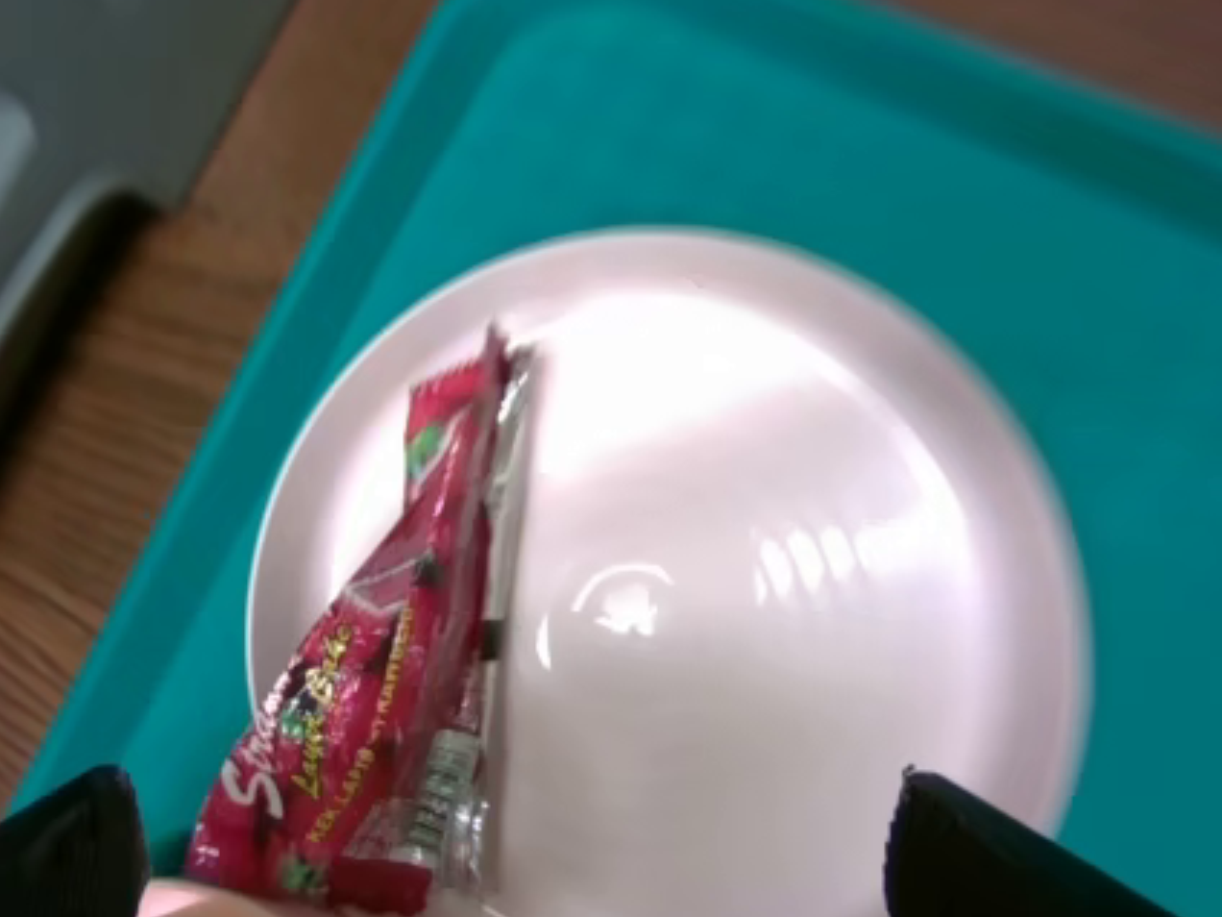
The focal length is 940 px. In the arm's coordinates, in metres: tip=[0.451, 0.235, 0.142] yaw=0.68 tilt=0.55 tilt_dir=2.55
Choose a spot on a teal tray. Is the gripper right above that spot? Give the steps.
Teal tray: at (1188, 298)
Spot straight below the gripper: (608, 676)
Gap right in the picture ≈ 0.134 m
Gap up in the picture ≈ 0.089 m
Picture right, in the arm's axes = (cos(yaw), sin(yaw)) = (cos(0.68), sin(0.68)) = (0.778, 0.629)
Picture up, in the arm's axes = (-sin(yaw), cos(yaw)) = (-0.629, 0.778)
Move = gap right × picture right + gap up × picture up = 0.134 × (0.778, 0.629) + 0.089 × (-0.629, 0.778) = (0.048, 0.154) m
Goal = tip + move = (0.451, 0.235) + (0.048, 0.154) = (0.499, 0.389) m
Length of the move = √(0.048² + 0.154²) = 0.161 m
Lined up (within 0.02 m)? 0.161 ≥ 0.02, so no
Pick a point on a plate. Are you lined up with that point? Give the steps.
Plate: at (802, 618)
Spot straight below the gripper: (608, 676)
Gap right in the picture ≈ 0.045 m
Gap up in the picture ≈ 0.015 m
Picture right, in the arm's axes = (cos(yaw), sin(yaw)) = (cos(0.68), sin(0.68)) = (0.778, 0.629)
Picture up, in the arm's axes = (-sin(yaw), cos(yaw)) = (-0.629, 0.778)
Move = gap right × picture right + gap up × picture up = 0.045 × (0.778, 0.629) + 0.015 × (-0.629, 0.778) = (0.026, 0.040) m
Goal = tip + move = (0.451, 0.235) + (0.026, 0.040) = (0.477, 0.275) m
Length of the move = √(0.026² + 0.040²) = 0.048 m
Lined up (within 0.02 m)? 0.048 ≥ 0.02, so no
